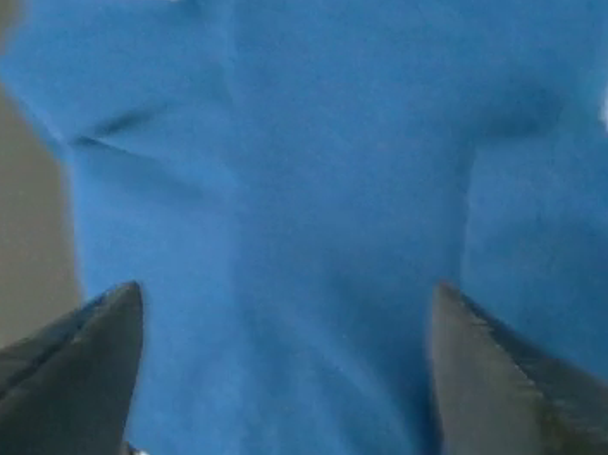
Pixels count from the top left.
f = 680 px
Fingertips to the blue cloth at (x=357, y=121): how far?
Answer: About 6.2 centimetres.
